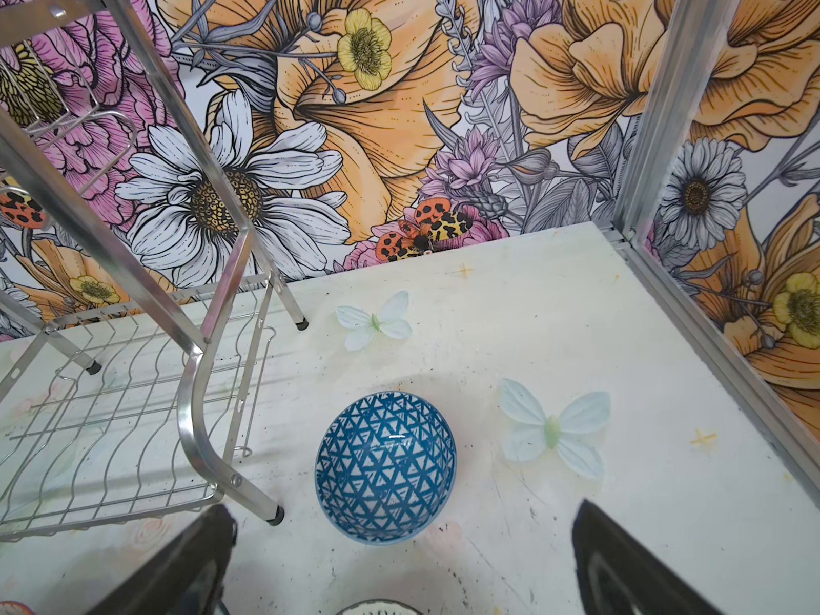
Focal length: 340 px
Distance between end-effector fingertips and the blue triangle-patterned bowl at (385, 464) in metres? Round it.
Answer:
Around 0.25 meters
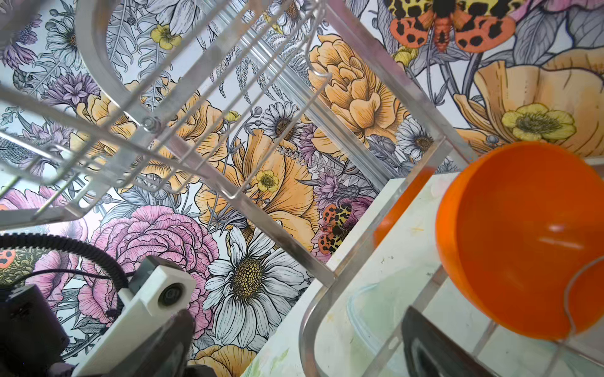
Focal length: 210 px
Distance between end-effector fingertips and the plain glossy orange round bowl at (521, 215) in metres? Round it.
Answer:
Around 0.17 meters
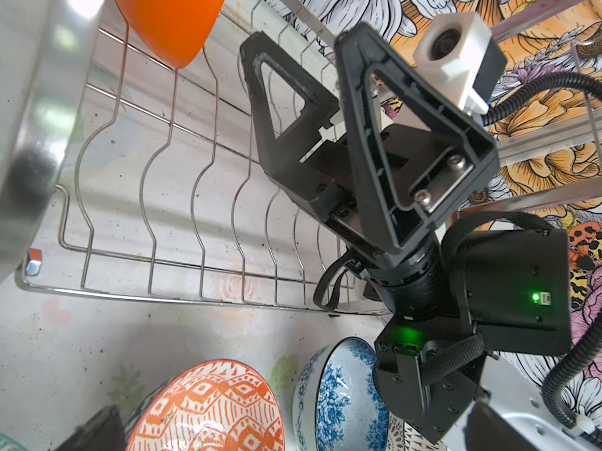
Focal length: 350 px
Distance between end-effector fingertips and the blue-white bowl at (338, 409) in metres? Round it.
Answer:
Around 0.29 meters
